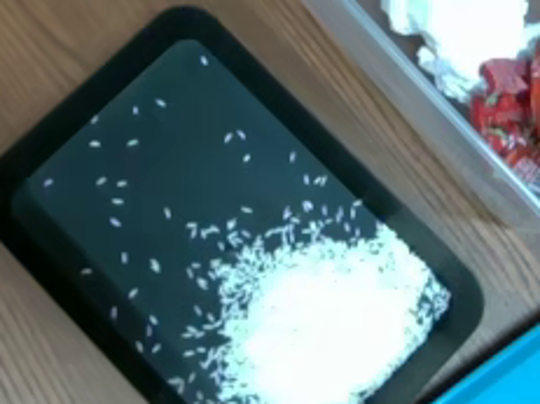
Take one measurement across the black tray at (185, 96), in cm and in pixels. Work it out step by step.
Real span ~ 19.7 cm
Edges: (117, 367), (346, 154)
Span in pixels = sqrt((346 - 117)**2 + (367 - 154)**2) = 313 px
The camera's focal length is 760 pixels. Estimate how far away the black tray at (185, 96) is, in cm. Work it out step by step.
Depth = focal length * real span / span in pixels = 760 * 19.7 / 313 = 47.8 cm
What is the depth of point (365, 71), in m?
0.514
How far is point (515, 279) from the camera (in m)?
0.488
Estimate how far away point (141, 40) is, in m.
0.509
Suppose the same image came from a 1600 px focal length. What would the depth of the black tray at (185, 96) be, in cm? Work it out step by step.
Depth = focal length * real span / span in pixels = 1600 * 19.7 / 313 = 100.7 cm
